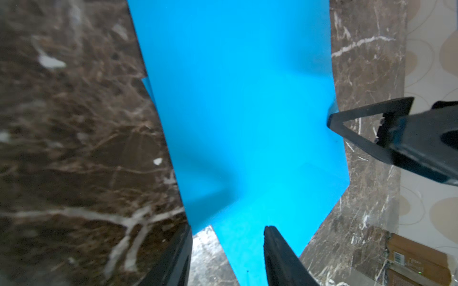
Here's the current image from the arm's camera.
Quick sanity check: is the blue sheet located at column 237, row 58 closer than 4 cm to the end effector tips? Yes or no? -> no
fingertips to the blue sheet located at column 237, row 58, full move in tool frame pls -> 0.7 cm right, 8.7 cm up, 5.8 cm forward
